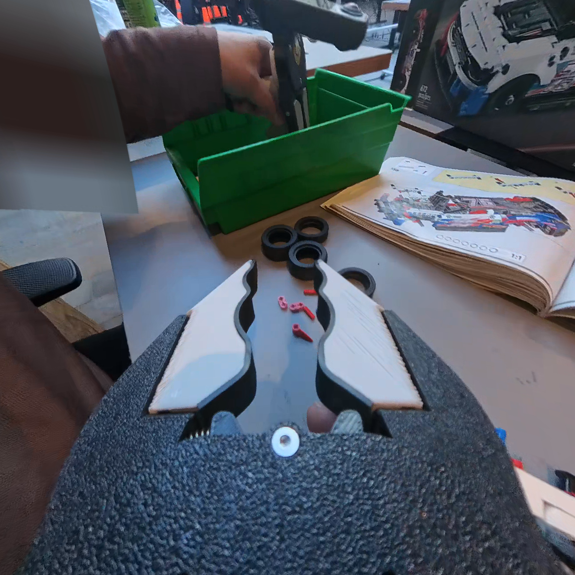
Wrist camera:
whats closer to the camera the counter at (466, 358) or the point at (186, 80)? counter at (466, 358)
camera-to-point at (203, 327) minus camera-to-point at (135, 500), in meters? 0.044
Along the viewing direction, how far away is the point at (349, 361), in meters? 0.075
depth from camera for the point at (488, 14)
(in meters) 0.381
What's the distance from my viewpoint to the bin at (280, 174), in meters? 0.289
